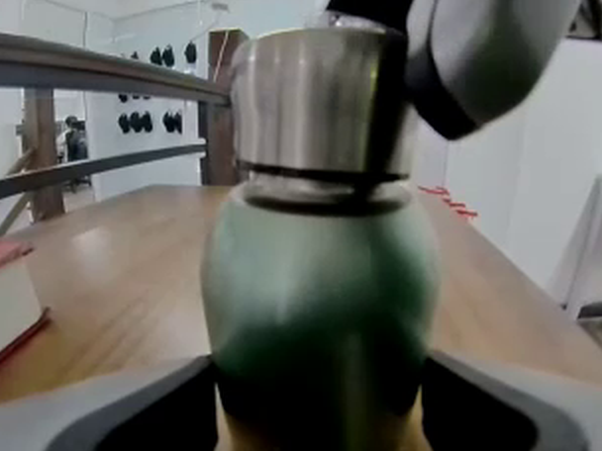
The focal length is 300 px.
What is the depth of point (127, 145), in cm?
331.1
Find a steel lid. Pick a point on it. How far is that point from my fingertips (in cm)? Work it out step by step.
Where the fingertips would meet: at (331, 351), depth ≈ 11.0 cm
Steel lid: at (313, 109), depth ≈ 6.9 cm
Ahead = object depth - fingertip depth = 6.9 - 11.0 = -4.1 cm
Right of the fingertips ≈ -0.7 cm
Down from the fingertips ≈ -7.9 cm
Straight-line distance = √(ahead² + right² + down²) = √((-4.1)² + (-0.7)² + (-7.9)²) = 8.9 cm
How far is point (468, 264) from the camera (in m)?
0.26
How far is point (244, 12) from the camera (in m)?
2.79
